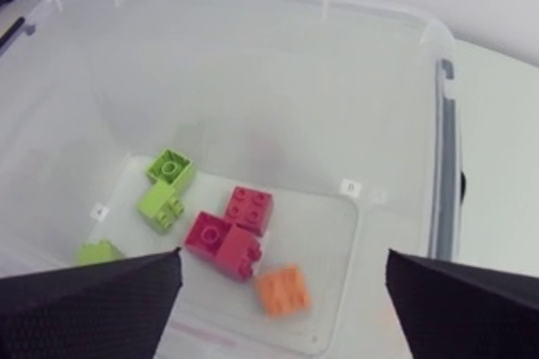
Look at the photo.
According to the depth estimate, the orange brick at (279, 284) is 263 mm from the camera.
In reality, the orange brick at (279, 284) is 32 mm wide.
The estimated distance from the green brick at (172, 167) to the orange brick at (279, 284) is 142 mm.
